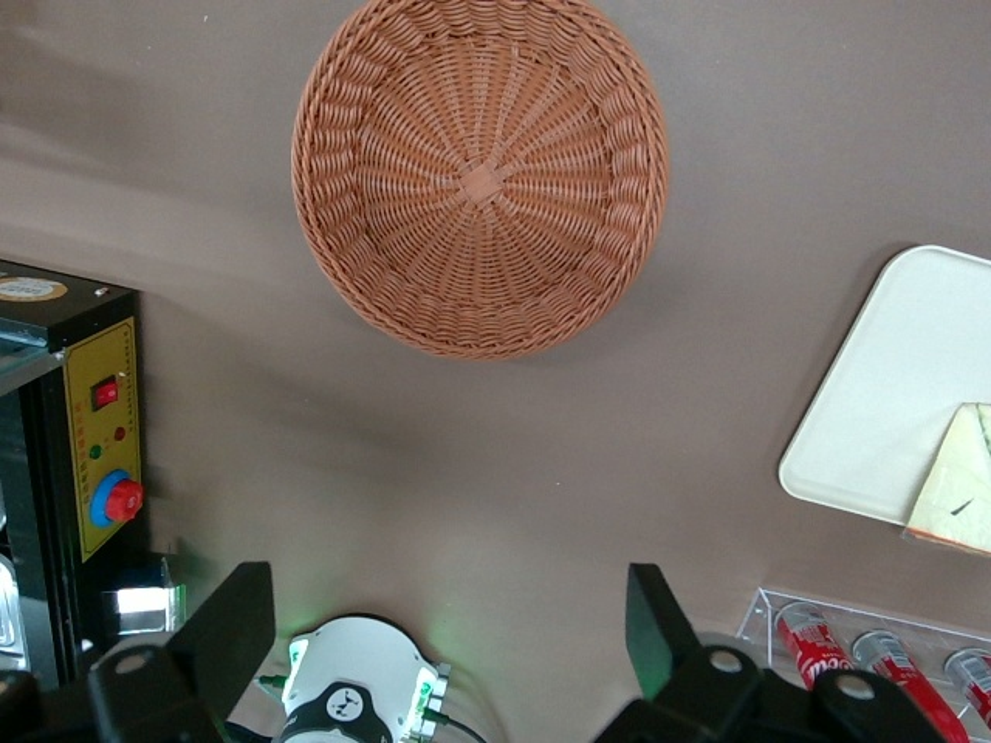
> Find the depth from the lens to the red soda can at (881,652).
25.5 inches
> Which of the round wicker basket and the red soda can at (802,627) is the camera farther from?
the red soda can
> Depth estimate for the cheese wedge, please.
22.0 inches
